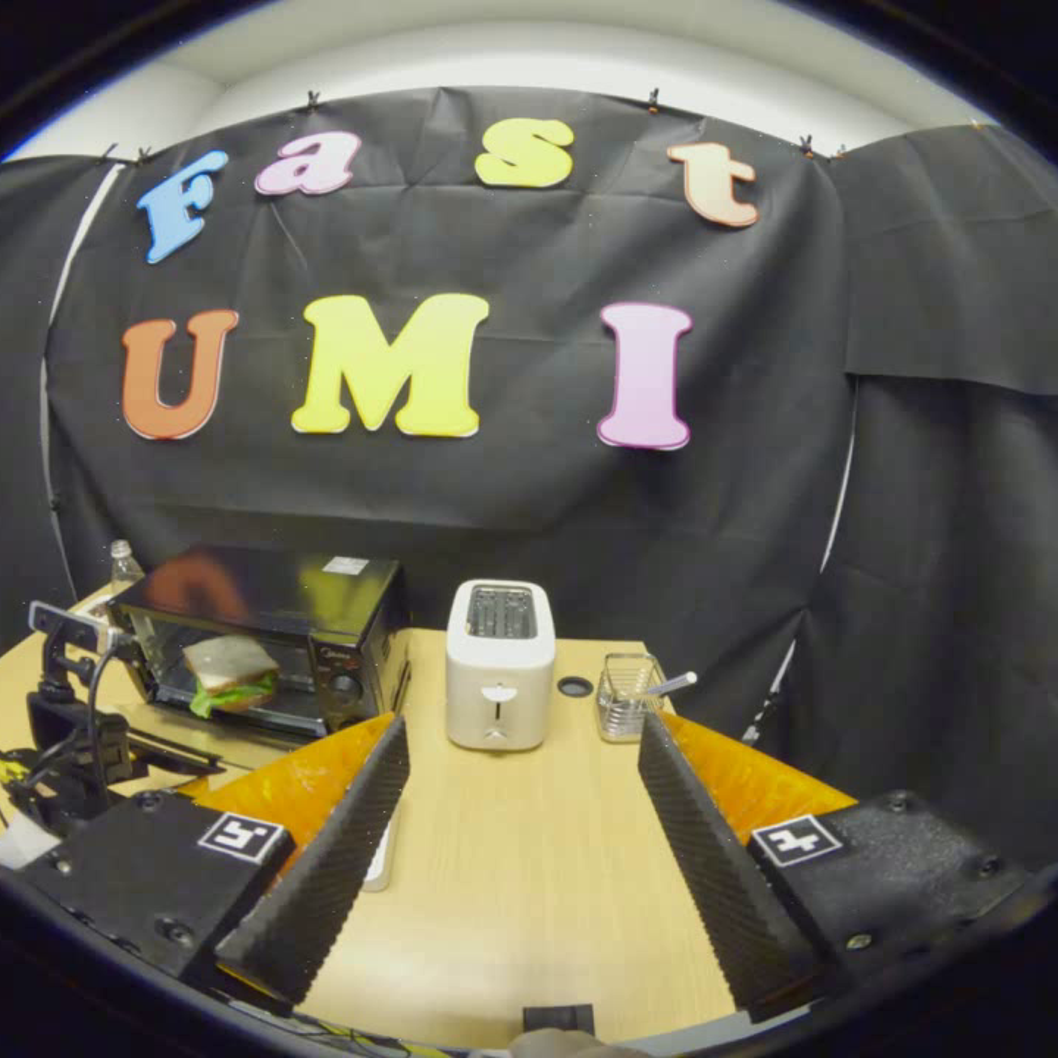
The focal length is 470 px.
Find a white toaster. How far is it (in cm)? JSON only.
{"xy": [497, 614], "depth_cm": 60.0}
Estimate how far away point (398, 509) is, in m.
0.853
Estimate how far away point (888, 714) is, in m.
0.579
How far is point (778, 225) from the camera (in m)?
0.625
